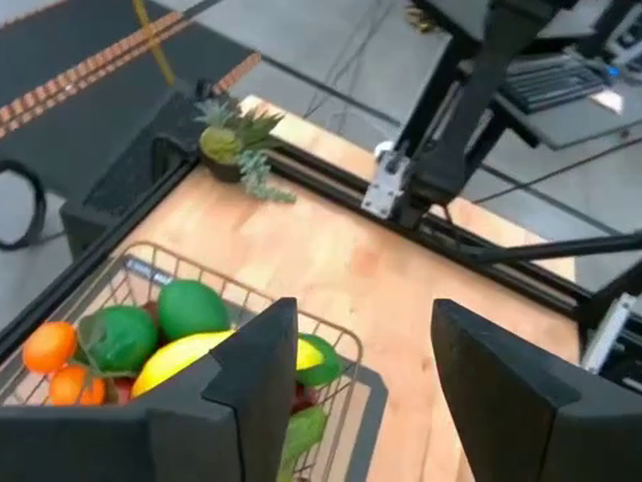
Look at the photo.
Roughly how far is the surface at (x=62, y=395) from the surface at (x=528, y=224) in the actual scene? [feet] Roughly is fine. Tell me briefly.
The surface at (x=62, y=395) and the surface at (x=528, y=224) are 8ft apart.
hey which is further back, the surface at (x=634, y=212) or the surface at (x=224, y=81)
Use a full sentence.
Ranking the surface at (x=634, y=212) and the surface at (x=224, y=81) by depth, the farther comes out as the surface at (x=634, y=212).
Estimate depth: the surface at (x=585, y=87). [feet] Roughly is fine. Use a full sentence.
The range from the camera to the surface at (x=585, y=87) is 4ft.
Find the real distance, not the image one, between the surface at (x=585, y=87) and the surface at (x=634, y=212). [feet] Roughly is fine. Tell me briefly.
Straight-line distance, the surface at (x=585, y=87) to the surface at (x=634, y=212): 7ft.
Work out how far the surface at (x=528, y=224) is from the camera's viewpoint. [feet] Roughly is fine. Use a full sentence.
From where the picture was taken, the surface at (x=528, y=224) is about 8ft away.
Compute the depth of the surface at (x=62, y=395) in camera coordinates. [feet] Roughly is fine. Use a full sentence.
The range from the camera to the surface at (x=62, y=395) is 1ft.
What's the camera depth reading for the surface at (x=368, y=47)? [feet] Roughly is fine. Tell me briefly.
The surface at (x=368, y=47) lies at roughly 10ft from the camera.
